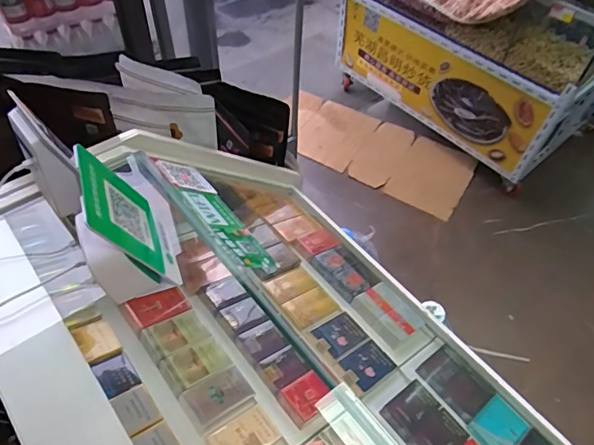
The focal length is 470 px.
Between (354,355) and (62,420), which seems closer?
(62,420)

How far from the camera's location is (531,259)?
5.272ft

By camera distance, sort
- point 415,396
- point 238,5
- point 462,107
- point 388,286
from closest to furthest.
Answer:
point 415,396 → point 388,286 → point 462,107 → point 238,5

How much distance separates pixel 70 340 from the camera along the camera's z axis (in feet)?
1.690

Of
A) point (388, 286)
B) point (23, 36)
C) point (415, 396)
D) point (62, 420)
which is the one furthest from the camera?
point (23, 36)

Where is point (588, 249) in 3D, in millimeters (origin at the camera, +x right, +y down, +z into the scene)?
(1003, 91, 1603)

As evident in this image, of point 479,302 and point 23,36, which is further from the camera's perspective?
point 479,302

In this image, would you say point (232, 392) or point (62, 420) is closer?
point (62, 420)

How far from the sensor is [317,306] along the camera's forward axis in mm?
805

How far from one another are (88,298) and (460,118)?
4.692ft

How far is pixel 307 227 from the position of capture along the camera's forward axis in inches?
37.81

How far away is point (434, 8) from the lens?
144.3 centimetres

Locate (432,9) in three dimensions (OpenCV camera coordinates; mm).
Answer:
(428, -673, 1471)

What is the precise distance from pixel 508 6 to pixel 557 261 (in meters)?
0.852

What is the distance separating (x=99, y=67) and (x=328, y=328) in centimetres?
68.2

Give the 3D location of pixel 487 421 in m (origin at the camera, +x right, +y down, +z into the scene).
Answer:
(0.299, 0.312, 0.732)

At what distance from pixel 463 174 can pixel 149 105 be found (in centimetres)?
135.5

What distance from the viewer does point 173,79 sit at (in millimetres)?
783

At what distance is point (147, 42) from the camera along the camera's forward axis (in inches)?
49.98

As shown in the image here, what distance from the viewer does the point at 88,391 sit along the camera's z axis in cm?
51.3

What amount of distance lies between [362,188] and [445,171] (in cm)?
33.2

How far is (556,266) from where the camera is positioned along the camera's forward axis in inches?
62.54

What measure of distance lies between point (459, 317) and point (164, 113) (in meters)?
1.120
